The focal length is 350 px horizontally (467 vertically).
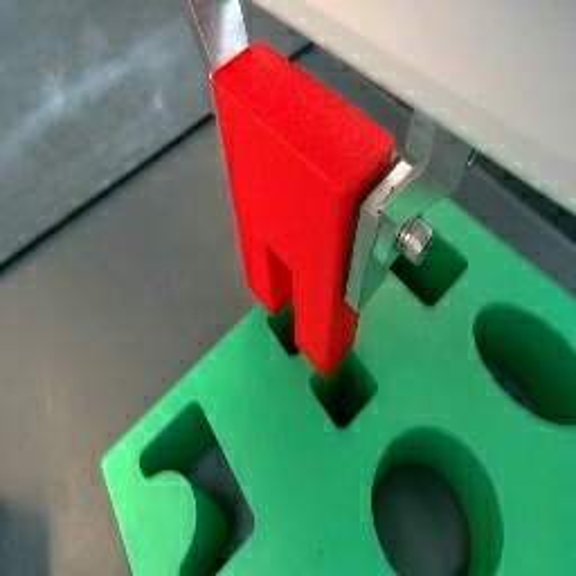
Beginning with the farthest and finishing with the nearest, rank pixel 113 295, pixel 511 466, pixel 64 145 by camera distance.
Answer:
pixel 64 145 > pixel 113 295 > pixel 511 466

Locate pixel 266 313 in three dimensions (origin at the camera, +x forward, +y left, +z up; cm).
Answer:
(20.6, 0.9, -1.1)

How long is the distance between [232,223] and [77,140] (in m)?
0.182

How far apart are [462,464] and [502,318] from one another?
0.213 ft

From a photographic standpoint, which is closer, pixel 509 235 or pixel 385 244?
pixel 385 244

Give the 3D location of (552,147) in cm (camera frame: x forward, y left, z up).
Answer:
(6.0, -4.7, 1.8)

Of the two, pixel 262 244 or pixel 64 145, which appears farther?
pixel 64 145

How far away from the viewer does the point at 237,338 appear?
0.668 ft

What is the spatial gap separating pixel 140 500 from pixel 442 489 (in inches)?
6.31

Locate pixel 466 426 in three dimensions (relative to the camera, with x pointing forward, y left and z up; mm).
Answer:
(162, -86, -48)

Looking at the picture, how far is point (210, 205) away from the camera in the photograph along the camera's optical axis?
327 mm

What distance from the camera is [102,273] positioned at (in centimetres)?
31.7

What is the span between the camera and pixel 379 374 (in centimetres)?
18.0

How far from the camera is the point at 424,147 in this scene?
3.68 inches

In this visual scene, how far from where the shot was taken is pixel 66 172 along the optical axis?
0.350m

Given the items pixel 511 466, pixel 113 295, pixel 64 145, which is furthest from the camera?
pixel 64 145

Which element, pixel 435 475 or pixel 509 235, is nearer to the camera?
pixel 435 475

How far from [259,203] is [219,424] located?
9.3cm

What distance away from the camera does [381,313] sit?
19.4 cm

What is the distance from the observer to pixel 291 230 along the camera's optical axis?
0.133 m

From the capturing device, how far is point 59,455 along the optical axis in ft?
0.818

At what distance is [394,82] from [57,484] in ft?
0.916

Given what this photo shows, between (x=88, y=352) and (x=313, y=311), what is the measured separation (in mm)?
216
